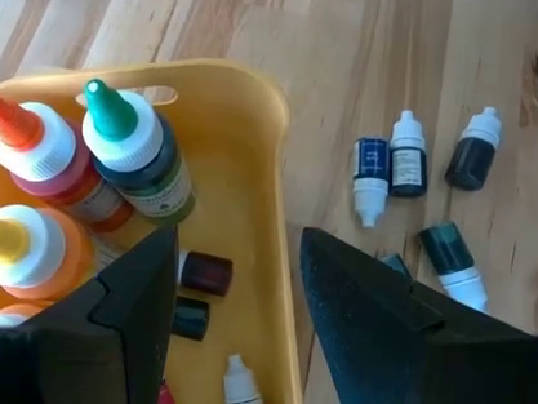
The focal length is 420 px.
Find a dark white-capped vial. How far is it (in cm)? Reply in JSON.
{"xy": [370, 150], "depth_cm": 22.4}
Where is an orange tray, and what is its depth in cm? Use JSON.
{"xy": [227, 115], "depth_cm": 20.5}
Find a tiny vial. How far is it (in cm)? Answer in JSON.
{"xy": [466, 176], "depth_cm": 21.9}
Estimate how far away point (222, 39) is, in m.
0.276
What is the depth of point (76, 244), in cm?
15.9
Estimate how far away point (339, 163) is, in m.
0.241
